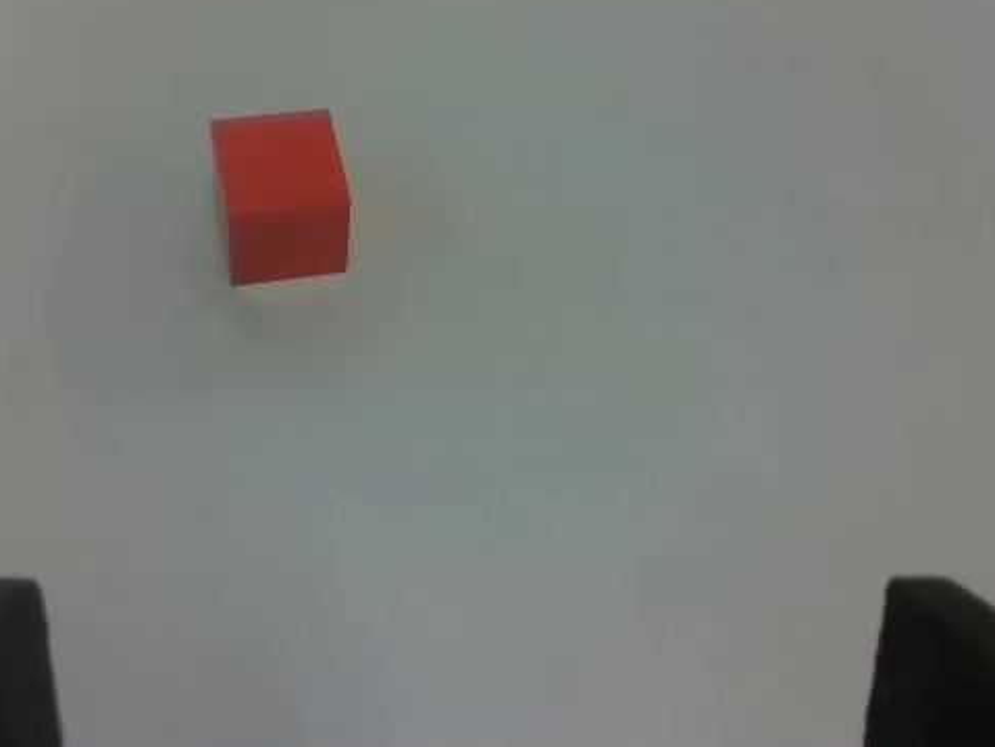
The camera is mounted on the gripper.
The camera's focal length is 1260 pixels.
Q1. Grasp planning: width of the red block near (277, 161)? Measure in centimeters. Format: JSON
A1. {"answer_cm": 3.9}

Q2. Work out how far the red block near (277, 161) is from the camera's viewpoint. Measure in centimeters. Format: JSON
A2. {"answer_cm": 40.5}

